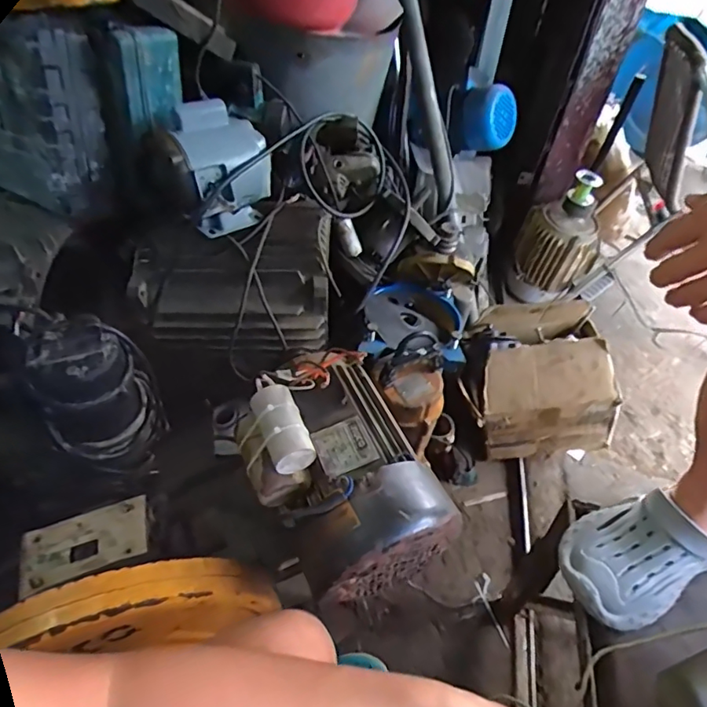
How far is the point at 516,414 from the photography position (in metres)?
1.090

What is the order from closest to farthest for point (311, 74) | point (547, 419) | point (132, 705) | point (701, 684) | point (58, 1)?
point (132, 705) < point (701, 684) < point (58, 1) < point (311, 74) < point (547, 419)

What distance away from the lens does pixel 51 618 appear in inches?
21.07

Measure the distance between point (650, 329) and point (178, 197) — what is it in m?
1.428

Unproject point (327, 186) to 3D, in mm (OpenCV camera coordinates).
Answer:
(-56, -357, 1125)

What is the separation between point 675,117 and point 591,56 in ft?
0.909

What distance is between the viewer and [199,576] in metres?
0.610

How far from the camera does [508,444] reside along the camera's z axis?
3.782 feet

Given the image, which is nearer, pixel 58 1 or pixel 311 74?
pixel 58 1

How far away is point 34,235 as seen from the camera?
90.5 centimetres

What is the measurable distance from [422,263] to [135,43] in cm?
60.4

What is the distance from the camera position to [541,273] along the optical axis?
5.003 ft

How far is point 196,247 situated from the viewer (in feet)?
3.239

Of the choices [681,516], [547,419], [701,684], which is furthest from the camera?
[547,419]

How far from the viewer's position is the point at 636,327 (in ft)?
5.376

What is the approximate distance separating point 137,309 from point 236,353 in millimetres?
195

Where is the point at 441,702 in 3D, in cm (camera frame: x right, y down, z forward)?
(6.3, 24.7, 37.3)

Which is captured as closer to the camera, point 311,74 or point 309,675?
point 309,675

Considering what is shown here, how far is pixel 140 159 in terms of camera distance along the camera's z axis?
0.883 metres

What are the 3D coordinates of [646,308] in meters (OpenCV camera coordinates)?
(0.928, -0.143, 1.669)

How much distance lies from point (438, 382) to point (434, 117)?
2.574 ft

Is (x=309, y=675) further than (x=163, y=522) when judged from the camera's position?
No

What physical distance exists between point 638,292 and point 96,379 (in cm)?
158.9
